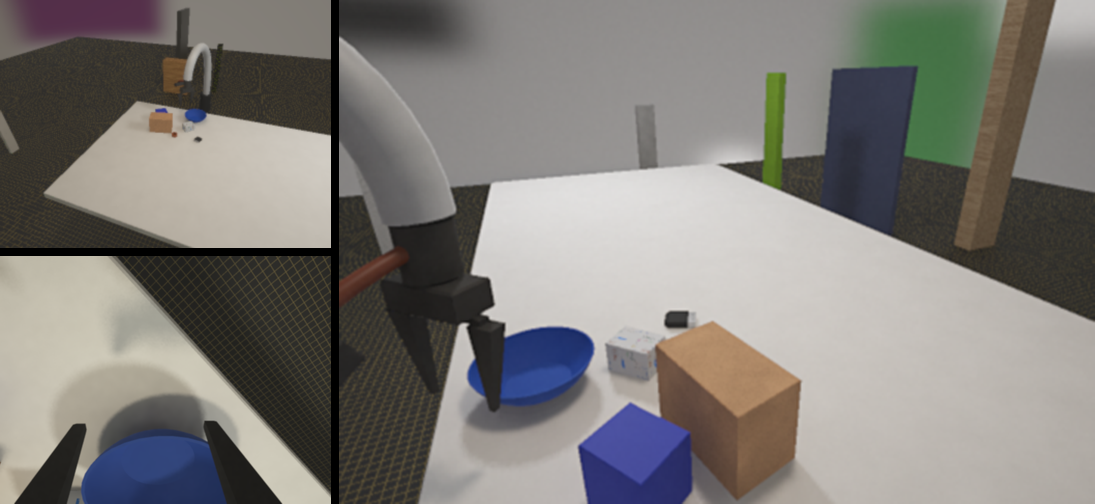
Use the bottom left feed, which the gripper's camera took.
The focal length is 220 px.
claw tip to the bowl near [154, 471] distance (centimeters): 13.5
